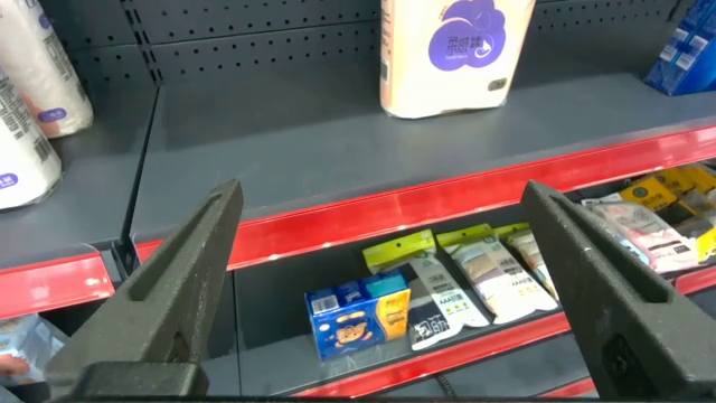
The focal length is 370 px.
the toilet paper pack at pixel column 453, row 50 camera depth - 38.2cm
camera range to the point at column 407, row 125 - 42.1cm
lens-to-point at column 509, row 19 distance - 37.4cm
